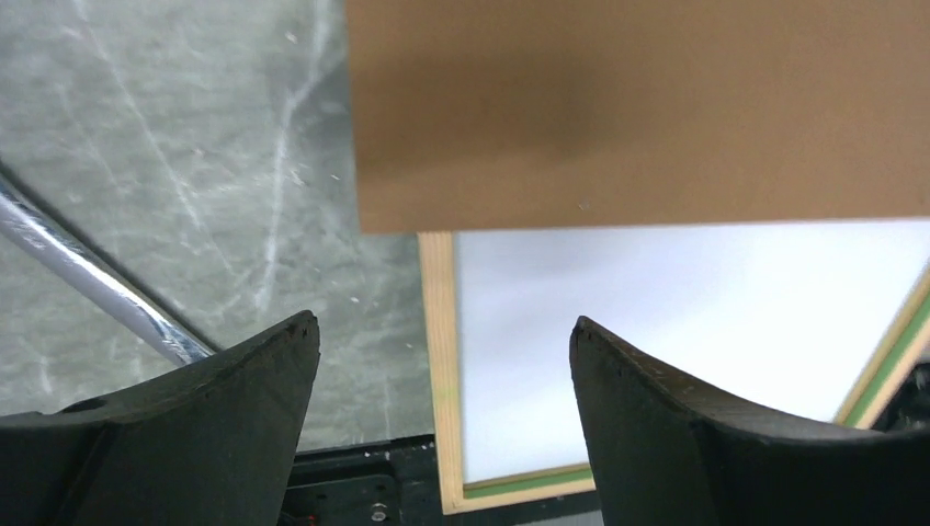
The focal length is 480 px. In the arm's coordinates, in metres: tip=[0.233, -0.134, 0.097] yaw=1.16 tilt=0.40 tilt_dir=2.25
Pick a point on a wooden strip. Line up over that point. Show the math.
Wooden strip: at (437, 249)
Spot straight below the gripper: (420, 227)
Error right in the picture ≈ 0.007 m
Error up in the picture ≈ -0.013 m
Picture right, in the arm's axes = (cos(yaw), sin(yaw)) = (cos(1.16), sin(1.16)) = (0.399, 0.917)
Picture up, in the arm's axes = (-sin(yaw), cos(yaw)) = (-0.917, 0.399)
Move = error right × picture right + error up × picture up = 0.007 × (0.399, 0.917) + (-0.013) × (-0.917, 0.399) = (0.015, 0.001) m
Goal = tip + move = (0.233, -0.134) + (0.015, 0.001) = (0.248, -0.133) m
Distance to move = √(0.015² + 0.001²) = 0.015 m
Lined up already (within 0.02 m)? 0.015 < 0.02, so yes
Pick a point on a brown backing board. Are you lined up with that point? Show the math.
Brown backing board: at (553, 112)
Spot straight below the gripper: (420, 227)
Error right in the picture ≈ 0.054 m
Error up in the picture ≈ 0.048 m
Picture right, in the arm's axes = (cos(yaw), sin(yaw)) = (cos(1.16), sin(1.16)) = (0.399, 0.917)
Picture up, in the arm's axes = (-sin(yaw), cos(yaw)) = (-0.917, 0.399)
Move = error right × picture right + error up × picture up = 0.054 × (0.399, 0.917) + 0.048 × (-0.917, 0.399) = (-0.022, 0.069) m
Goal = tip + move = (0.233, -0.134) + (-0.022, 0.069) = (0.211, -0.065) m
Distance to move = √((-0.022)² + 0.069²) = 0.072 m
Lined up (within 0.02 m)? 0.072 ≥ 0.02, so no
